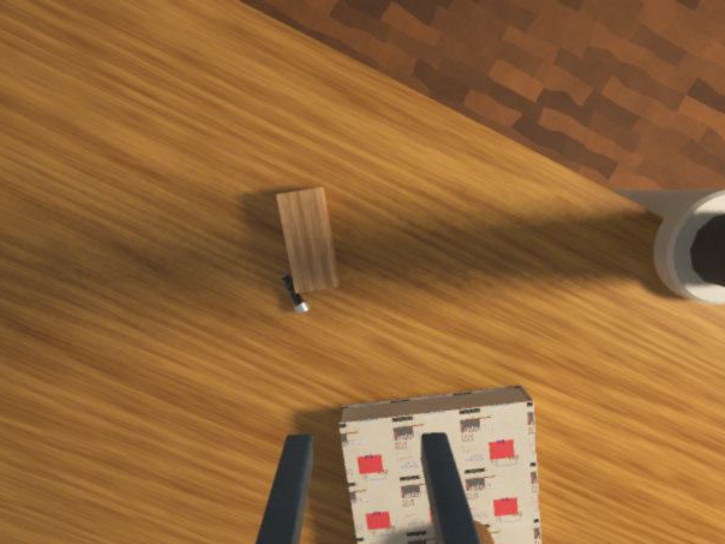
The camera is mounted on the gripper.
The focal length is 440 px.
Compared with the fingertips, the book sits off to the side by 99 millimeters to the right.
Laterally, the block lies away from the gripper tips by 43 millimeters to the left.
Relative to where the gripper currently aims, the bolt lies 57 millimeters to the left and 13 millimeters up.
The forward distance from the fingertips along the gripper's pointing direction to the book is 153 millimeters.
The sideways and vertical offset from the gripper's axis to the point at column 479, row 518 is 98 millimeters to the right and 176 millimeters down.
